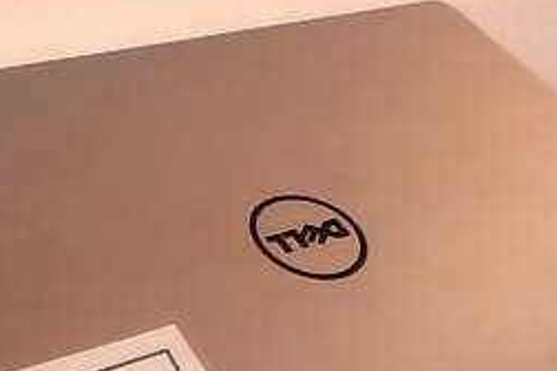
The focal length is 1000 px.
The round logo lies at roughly 33.2 centimetres from the camera.
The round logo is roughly 4.0 centimetres across.
